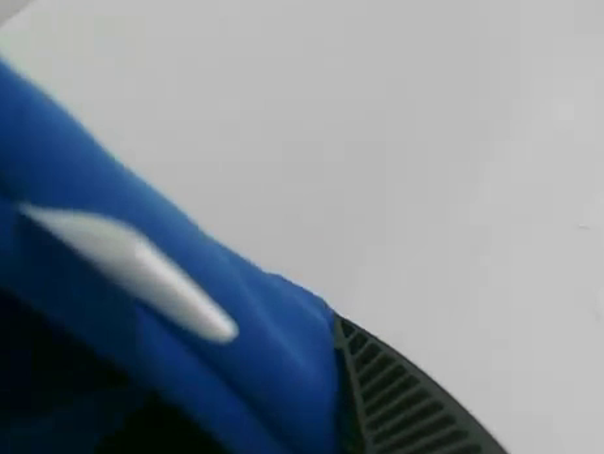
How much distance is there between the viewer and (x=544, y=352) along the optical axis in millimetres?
386

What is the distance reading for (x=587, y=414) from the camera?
383mm

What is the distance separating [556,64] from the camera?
42.0 centimetres

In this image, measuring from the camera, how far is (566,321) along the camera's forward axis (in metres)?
0.39

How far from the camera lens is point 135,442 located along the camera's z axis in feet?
0.30

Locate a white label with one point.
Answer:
[137, 265]

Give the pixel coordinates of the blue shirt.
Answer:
[85,304]

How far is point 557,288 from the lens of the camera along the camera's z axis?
394mm

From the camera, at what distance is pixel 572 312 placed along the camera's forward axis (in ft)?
1.29
